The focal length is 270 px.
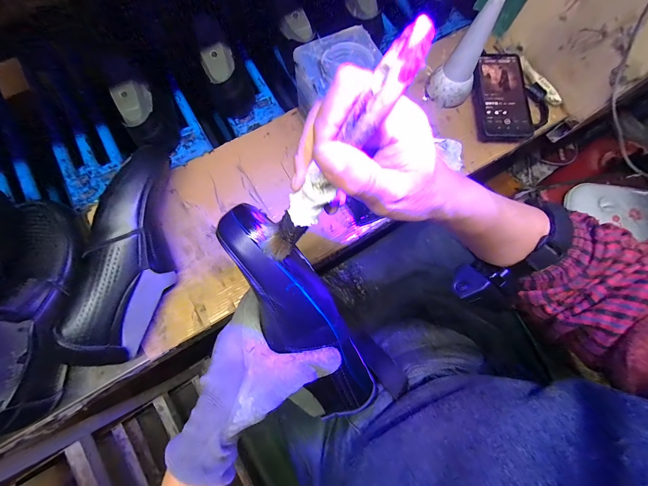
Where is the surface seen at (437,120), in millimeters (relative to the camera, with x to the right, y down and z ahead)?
(185, -199, 446)

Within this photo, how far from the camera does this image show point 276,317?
8.47 inches

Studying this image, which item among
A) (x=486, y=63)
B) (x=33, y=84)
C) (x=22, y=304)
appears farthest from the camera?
(x=33, y=84)

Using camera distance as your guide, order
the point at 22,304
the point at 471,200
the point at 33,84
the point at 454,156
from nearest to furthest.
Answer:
the point at 471,200 < the point at 22,304 < the point at 454,156 < the point at 33,84

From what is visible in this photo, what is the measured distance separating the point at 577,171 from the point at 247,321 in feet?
3.979

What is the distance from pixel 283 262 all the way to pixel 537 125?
49.0cm

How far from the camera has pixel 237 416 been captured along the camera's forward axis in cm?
21.7

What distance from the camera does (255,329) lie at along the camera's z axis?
0.244 metres

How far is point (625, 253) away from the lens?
22.8 cm

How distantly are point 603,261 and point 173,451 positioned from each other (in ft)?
1.263

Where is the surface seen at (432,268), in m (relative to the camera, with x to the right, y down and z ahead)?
(0.191, 0.045, 0.482)

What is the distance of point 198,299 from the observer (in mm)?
375

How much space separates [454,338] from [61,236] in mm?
581

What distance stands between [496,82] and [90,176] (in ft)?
2.208

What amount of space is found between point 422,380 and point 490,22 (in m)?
0.462

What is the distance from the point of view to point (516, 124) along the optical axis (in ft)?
1.382

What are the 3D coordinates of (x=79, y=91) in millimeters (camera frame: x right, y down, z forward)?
(-469, -291, 524)

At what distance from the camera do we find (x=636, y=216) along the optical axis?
55.2 centimetres

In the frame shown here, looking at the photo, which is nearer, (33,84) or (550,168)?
(33,84)

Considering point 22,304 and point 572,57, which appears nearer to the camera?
point 22,304

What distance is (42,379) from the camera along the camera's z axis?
0.323m

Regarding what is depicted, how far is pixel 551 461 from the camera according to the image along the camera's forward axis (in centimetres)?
17.9

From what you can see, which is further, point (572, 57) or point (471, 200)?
point (572, 57)
